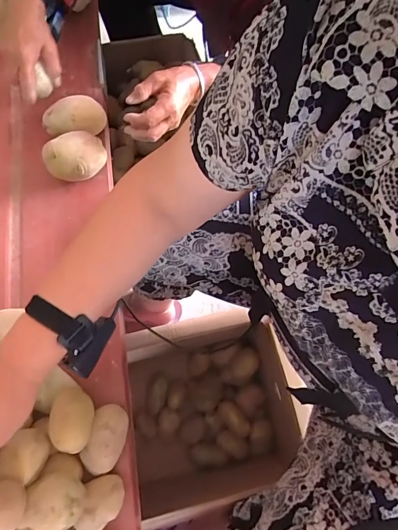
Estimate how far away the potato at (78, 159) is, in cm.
59.4
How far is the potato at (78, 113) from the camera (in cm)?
61.8
